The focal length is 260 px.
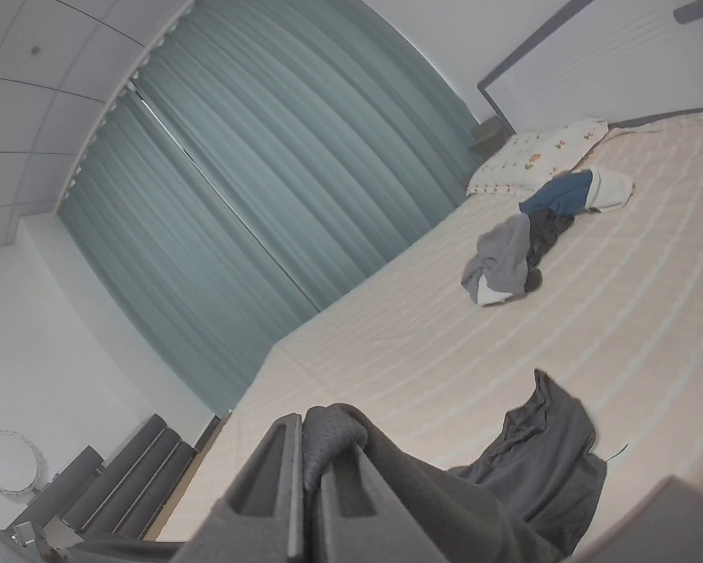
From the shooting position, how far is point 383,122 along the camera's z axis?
157.3 centimetres

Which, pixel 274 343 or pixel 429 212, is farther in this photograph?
pixel 274 343

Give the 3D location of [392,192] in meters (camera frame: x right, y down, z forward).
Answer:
(0.278, -0.581, 1.700)

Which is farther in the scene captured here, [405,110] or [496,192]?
[405,110]

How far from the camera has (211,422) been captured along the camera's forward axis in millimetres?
2218

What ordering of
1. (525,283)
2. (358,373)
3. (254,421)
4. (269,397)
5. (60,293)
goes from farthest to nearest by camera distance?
(60,293), (269,397), (254,421), (358,373), (525,283)

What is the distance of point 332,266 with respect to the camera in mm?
1842

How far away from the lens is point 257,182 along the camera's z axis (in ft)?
5.48

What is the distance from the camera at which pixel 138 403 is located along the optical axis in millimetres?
1729

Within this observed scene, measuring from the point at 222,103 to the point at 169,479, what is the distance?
2.95 meters

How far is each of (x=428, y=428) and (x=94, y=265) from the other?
3073 millimetres

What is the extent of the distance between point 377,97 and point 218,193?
1.29 metres

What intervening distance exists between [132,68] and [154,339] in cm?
250.6

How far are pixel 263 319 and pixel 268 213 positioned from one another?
818 millimetres

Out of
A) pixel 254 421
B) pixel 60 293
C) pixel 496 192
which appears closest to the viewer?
pixel 254 421

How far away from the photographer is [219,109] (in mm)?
1507

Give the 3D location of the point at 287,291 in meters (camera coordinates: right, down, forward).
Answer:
(-0.468, 0.074, 1.894)

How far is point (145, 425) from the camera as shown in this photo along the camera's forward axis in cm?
163.1

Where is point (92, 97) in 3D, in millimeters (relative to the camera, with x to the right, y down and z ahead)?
(-2019, -1538, 1190)

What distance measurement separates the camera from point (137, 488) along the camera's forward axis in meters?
1.21

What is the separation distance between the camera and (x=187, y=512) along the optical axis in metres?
0.53

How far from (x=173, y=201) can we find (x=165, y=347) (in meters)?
1.41

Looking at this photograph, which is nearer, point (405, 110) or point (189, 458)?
point (405, 110)
